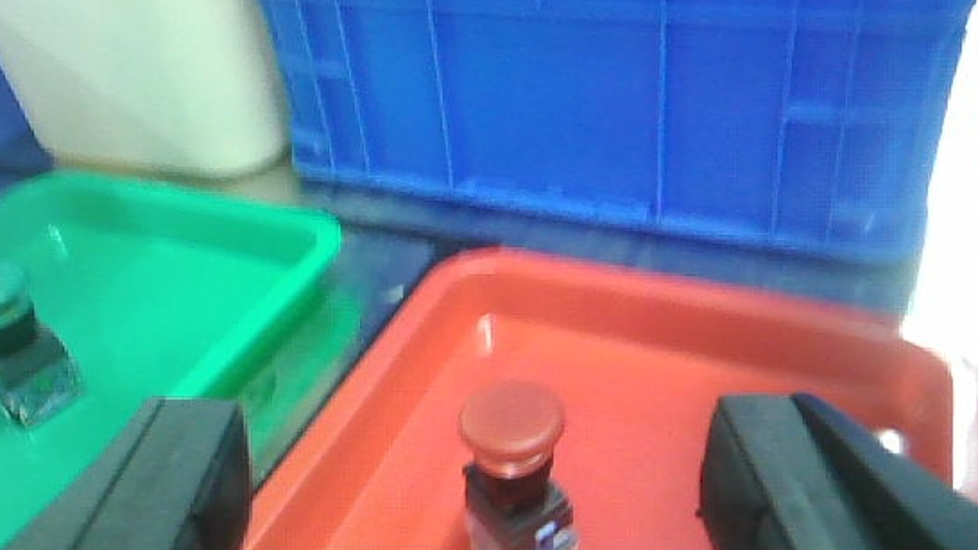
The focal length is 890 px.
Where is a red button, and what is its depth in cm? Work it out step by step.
Location: (514, 489)
Opposite edges: (467, 496), (560, 486)
Size in the image = √((560 - 467)² + (496 - 486)²) = 94 px
True size ≈ 3.5 cm
Depth = focal length × true size / size in the image = 890 × 3.5 / 94 = 33.1 cm
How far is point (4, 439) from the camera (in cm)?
44.1
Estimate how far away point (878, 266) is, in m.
0.479
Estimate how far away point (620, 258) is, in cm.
51.2
